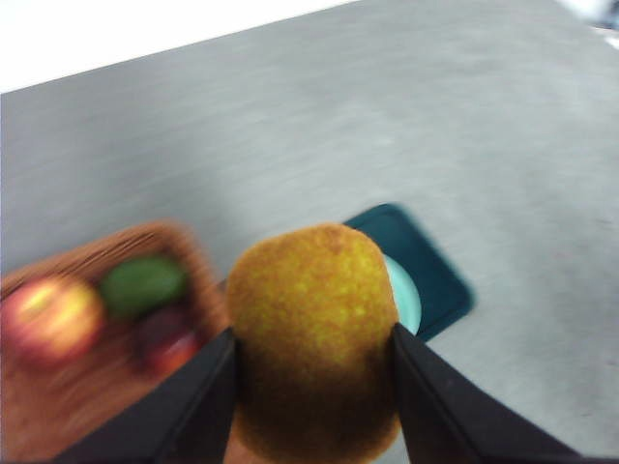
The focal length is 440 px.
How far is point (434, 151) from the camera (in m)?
0.615
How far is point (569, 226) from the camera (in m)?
0.582
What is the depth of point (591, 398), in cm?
47.0
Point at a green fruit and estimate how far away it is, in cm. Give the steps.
Location: (142, 284)
Edges: (133, 259), (153, 308)
Span in pixels = √((153 − 133)² + (308 − 259)²) = 53 px
Real span ≈ 4.9 cm
Distance from the camera = focal length × real span ÷ span in pixels = 440 × 4.9 ÷ 53 = 40.7 cm
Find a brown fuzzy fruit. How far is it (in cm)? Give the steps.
Location: (312, 306)
Edges: (239, 351), (388, 340)
Span in pixels = √((388 − 239)² + (351 − 340)²) = 149 px
Real span ≈ 3.7 cm
Distance from the camera = focal length × real span ÷ span in pixels = 440 × 3.7 ÷ 149 = 10.9 cm
